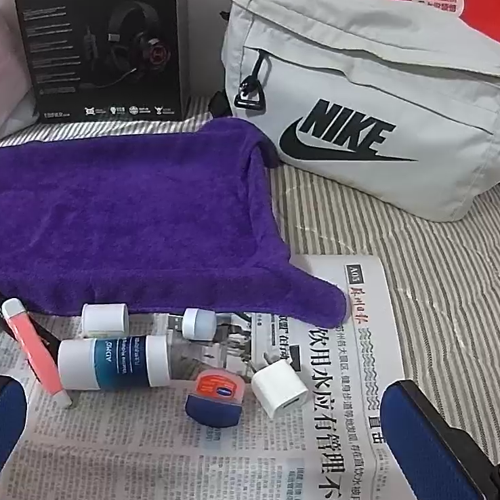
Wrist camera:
1. Relative to the white-and-blue bottle, is the white charger cube @ column 279, row 388 on the left or the right in the image?
right
2. Horizontal direction for moving the blue-orange tin @ column 215, row 397 to the white-and-blue bottle? (left/right)
left
3. If the fingers spread to 2 centimeters, is the white charger cube @ column 279, row 388 too wide for them? Yes or no?
yes
